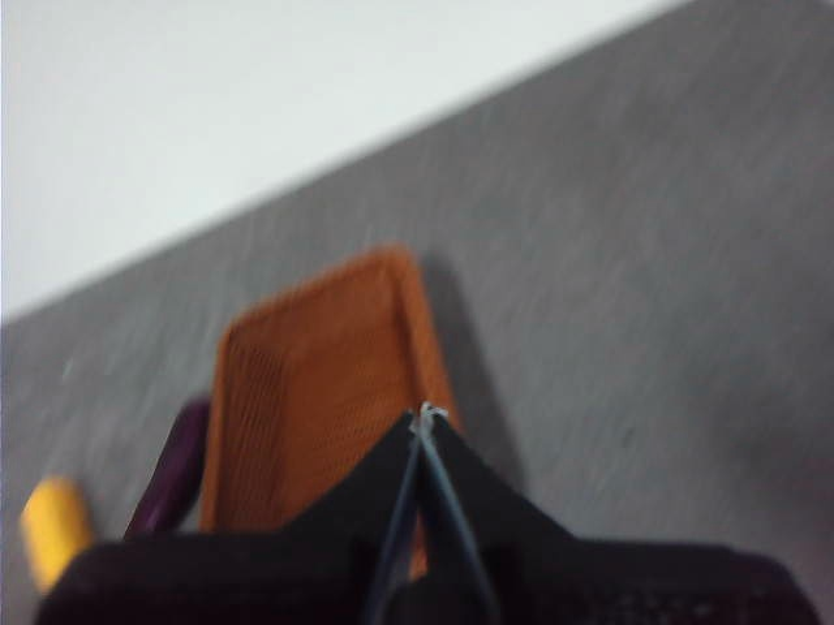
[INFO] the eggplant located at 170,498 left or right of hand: left
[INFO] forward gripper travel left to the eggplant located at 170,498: 26.8 centimetres
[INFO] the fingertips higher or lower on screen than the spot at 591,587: higher
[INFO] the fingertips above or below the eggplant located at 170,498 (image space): above
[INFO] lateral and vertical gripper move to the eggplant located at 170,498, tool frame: left: 20.3 centimetres; down: 23.6 centimetres
